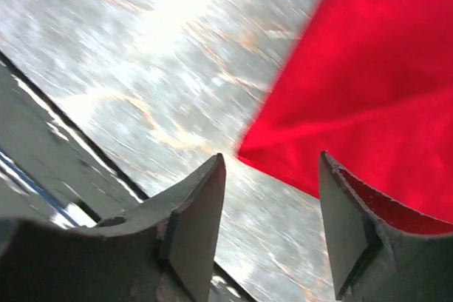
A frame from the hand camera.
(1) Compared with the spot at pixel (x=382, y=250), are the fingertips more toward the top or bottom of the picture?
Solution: The fingertips are nearer the top of the picture than the spot at pixel (x=382, y=250).
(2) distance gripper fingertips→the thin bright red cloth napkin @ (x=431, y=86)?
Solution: 11.5 cm in a straight line.
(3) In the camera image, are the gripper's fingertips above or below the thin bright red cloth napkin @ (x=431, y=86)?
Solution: The gripper's fingertips appear below the thin bright red cloth napkin @ (x=431, y=86) in the camera image.
